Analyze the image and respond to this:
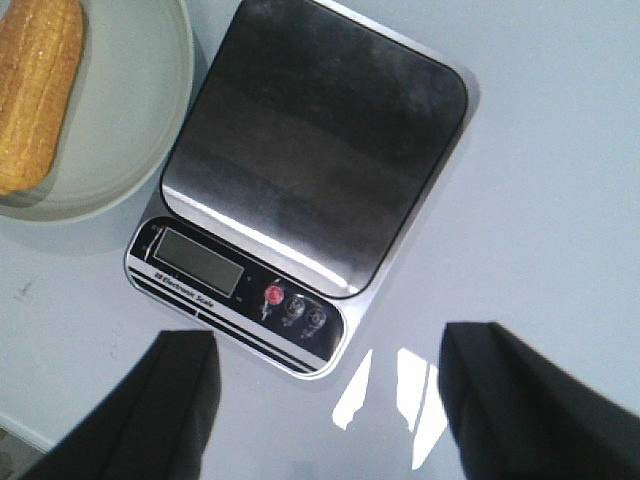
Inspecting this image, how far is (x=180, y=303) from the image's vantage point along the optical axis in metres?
0.303

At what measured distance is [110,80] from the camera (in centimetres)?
31.4

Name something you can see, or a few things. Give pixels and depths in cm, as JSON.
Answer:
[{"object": "corn", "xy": [35, 90], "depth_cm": 28.7}]

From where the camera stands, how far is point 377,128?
0.266 m

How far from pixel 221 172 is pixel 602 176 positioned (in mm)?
222

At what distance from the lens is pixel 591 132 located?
0.954ft

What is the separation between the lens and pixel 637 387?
300mm

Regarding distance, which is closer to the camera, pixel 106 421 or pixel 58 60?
pixel 106 421

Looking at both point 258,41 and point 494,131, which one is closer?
point 258,41

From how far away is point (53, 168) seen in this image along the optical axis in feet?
1.057

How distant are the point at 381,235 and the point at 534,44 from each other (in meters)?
0.145

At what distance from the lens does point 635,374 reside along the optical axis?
0.299 meters

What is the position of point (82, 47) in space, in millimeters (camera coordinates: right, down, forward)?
(-149, -115, 315)

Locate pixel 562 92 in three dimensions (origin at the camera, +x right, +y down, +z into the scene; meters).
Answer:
(0.144, -0.080, 0.291)

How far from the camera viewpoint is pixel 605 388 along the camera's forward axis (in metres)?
0.302

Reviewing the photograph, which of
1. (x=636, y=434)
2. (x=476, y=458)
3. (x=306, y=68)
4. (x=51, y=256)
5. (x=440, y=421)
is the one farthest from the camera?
(x=51, y=256)

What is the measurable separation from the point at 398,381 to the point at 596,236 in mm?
148

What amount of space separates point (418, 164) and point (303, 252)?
3.13 inches
